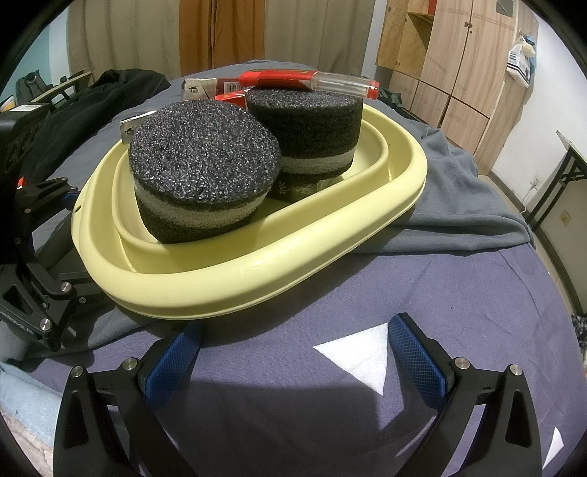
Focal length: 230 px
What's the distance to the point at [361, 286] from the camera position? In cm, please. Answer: about 12.1 centimeters
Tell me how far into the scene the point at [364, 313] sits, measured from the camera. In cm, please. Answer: about 11.1 centimeters
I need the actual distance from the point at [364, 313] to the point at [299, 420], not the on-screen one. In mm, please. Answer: about 62 millimeters
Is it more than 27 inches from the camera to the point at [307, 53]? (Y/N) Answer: Y
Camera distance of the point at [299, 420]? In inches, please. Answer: about 3.0 inches
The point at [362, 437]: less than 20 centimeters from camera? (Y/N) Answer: Y
